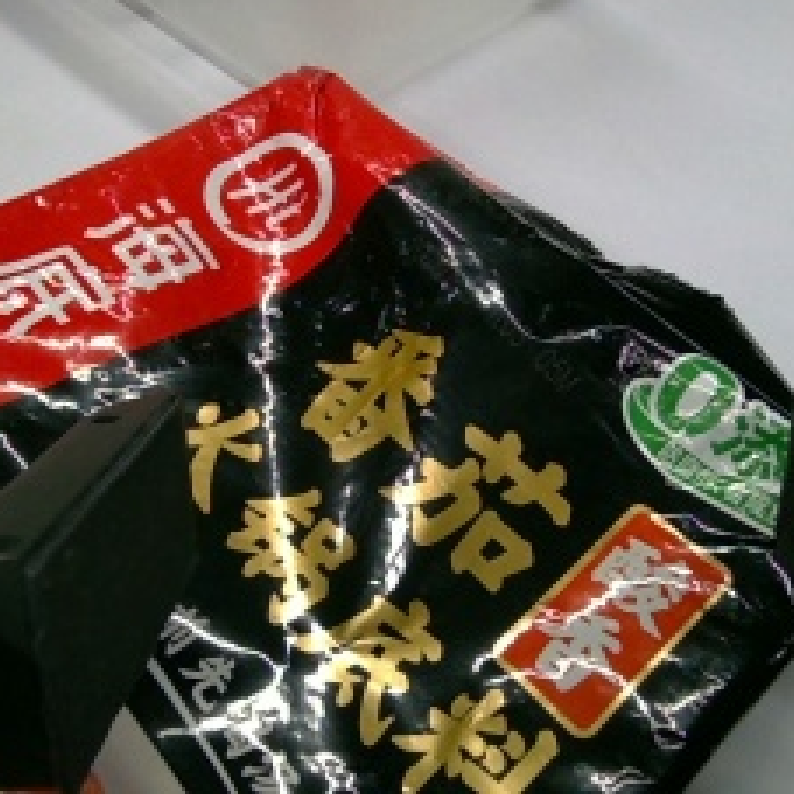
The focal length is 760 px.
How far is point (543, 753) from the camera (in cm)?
9.3
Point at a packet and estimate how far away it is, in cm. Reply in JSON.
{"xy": [491, 610], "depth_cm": 10.5}
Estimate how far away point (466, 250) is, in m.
0.129
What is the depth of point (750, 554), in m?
0.106
